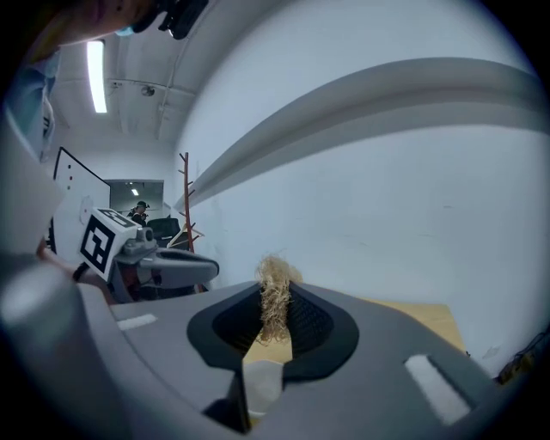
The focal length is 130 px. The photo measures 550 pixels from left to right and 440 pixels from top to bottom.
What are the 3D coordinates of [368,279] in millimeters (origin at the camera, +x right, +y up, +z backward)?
(329, -222, -388)

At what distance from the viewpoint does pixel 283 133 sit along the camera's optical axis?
549 millimetres

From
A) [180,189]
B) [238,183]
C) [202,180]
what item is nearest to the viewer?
[238,183]

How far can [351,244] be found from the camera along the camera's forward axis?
0.427 meters

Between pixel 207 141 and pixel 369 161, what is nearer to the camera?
pixel 369 161

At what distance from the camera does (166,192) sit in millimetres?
2292

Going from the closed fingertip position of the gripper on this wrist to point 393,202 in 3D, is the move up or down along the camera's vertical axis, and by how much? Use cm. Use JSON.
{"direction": "up", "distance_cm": 10.3}

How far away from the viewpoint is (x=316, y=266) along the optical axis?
1.717 ft

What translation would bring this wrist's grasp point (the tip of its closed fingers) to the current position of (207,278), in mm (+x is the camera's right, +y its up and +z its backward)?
(-84, -26, -42)

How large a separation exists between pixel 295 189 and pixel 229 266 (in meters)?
0.861

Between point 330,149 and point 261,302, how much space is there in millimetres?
524

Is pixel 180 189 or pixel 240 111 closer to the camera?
pixel 240 111

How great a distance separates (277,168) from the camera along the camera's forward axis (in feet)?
2.014

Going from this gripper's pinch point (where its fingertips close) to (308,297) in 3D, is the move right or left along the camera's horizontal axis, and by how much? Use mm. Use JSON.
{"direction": "right", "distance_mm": 28}

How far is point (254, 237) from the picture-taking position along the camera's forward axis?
30.35 inches

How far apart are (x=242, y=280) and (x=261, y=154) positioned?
88.5 cm

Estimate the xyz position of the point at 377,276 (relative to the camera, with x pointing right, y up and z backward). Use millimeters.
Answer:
(352, -203, -366)

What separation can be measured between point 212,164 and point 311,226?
0.758 meters

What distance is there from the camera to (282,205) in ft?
2.021

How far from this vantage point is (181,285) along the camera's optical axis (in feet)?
0.414

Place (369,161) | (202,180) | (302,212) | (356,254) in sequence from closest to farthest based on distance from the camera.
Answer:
1. (369,161)
2. (356,254)
3. (302,212)
4. (202,180)

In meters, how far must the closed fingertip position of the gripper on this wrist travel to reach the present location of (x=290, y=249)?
0.513

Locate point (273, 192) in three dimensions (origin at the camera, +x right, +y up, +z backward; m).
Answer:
(-0.018, 0.133, -0.642)

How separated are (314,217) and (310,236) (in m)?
0.082

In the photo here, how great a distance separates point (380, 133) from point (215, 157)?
864 millimetres

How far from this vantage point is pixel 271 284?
0.095 meters

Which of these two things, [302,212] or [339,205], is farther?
[302,212]
